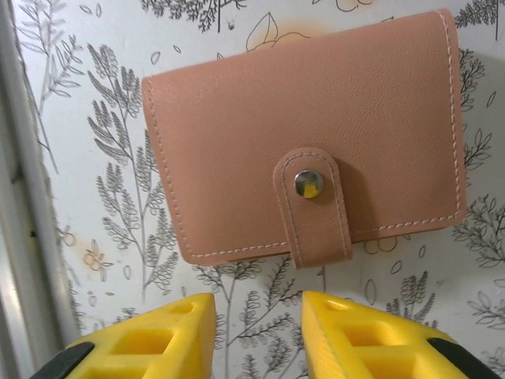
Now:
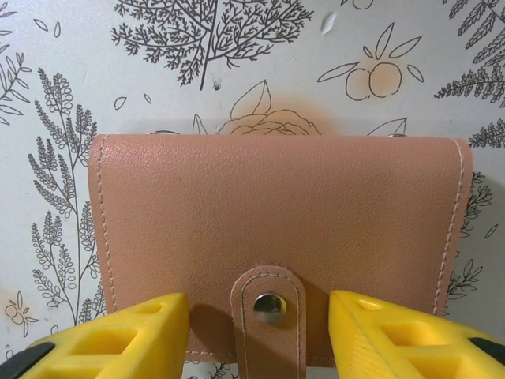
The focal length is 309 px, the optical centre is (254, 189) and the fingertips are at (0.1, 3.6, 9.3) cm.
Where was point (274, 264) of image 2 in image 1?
[305, 146]
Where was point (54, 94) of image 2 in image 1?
[102, 62]
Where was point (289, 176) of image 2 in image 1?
[302, 67]
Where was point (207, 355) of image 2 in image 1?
[263, 248]
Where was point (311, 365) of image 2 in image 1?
[355, 241]
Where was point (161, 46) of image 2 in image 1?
[181, 4]
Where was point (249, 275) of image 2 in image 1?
[286, 158]
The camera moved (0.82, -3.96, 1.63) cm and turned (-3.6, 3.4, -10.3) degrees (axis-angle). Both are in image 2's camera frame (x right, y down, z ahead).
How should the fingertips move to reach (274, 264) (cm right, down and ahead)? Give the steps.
Match in image 1: (305, 146)
Lens distortion: small
Without the rotation = (305, 146) rotated by (3.6, -3.4, 10.3) degrees = (295, 135)
Disparity in y = 135 − 264 = -129 px
Pixels from centre = 135 − 189 = -54 px
Depth = (focal length × move down − pixels from centre × move ahead) ÷ disparity = (309 × (-3.96) − (-54) × 1.63) ÷ (-129) = (-1223.64 − (-88.02)) ÷ (-129) = -1135.62 ÷ (-129) = 8.8 cm
Right of the camera = (x − centre x) × depth ÷ focal length = (274 − 254) × 8.8 ÷ 309 = 0.6 cm
Down from the camera = (y − centre y) × depth ÷ focal length = (264 − 189) × 8.8 ÷ 309 = 2.1 cm
From the fingertips = (right, down, depth) − fingertips = (0.6, 2.1, 8.8) − (0.1, 3.6, 9.3) = (0.5, -1.5, -0.5) cm
Is that point where the fingertips would close? maybe
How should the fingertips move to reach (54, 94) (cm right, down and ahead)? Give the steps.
Match in image 1: (102, 62)
Lens distortion: small
Without the rotation = (102, 62) rotated by (3.6, -3.4, 10.3) degrees = (102, 6)
Disparity in y = 6 − 94 = -88 px
Pixels from centre = 6 − 189 = -183 px
Depth = (focal length × move down − pixels from centre × move ahead) ÷ disparity = (309 × (-3.96) − (-183) × 1.63) ÷ (-88) = (-1223.64 − (-298.29)) ÷ (-88) = -925.35 ÷ (-88) = 10.5 cm
Right of the camera = (x − centre x) × depth ÷ focal length = (54 − 254) × 10.5 ÷ 309 = -6.8 cm
Down from the camera = (y − centre y) × depth ÷ focal length = (94 − 189) × 10.5 ÷ 309 = -3.2 cm
From the fingertips = (right, down, depth) − fingertips = (-6.8, -3.2, 10.5) − (0.1, 3.6, 9.3) = (-6.9, -6.8, 1.2) cm
Is that point where the fingertips would close? no
